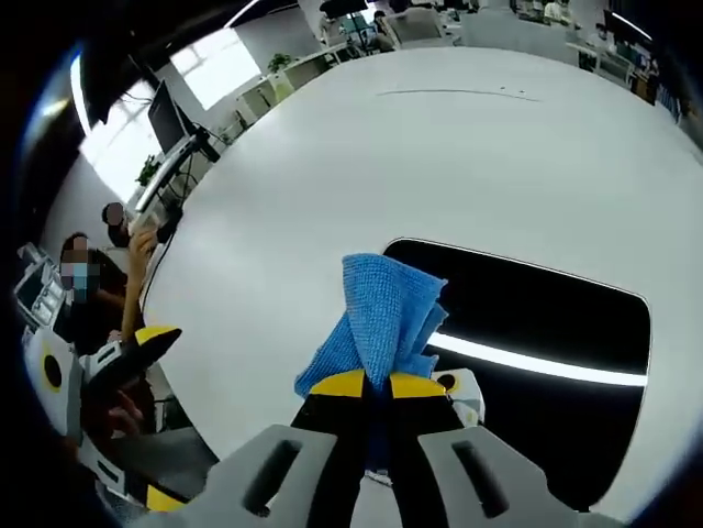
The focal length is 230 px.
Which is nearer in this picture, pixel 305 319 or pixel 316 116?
pixel 305 319

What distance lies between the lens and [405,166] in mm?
224

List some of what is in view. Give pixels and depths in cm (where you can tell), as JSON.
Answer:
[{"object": "dark rectangular mirror", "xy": [549, 330]}, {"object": "blue cleaning cloth", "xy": [381, 320], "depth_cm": 10.8}]

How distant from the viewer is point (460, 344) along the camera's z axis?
0.410 ft

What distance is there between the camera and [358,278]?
119 mm

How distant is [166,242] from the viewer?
0.402 metres

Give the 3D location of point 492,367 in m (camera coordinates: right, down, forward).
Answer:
(0.075, 0.059, 0.111)

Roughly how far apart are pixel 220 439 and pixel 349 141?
384 mm

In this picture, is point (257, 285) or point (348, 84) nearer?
point (257, 285)

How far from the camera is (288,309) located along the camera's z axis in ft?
0.604

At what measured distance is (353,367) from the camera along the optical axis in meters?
0.110

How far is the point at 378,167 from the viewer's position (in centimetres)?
23.7

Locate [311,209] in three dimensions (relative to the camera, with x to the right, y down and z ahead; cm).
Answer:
(-5.6, -6.1, 23.7)

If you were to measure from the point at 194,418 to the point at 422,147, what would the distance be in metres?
0.394

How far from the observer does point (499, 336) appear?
119 millimetres

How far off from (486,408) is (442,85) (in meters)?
0.489

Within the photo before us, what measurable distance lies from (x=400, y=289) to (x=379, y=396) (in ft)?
0.176

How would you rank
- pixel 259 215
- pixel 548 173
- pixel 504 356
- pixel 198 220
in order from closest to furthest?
1. pixel 504 356
2. pixel 548 173
3. pixel 259 215
4. pixel 198 220
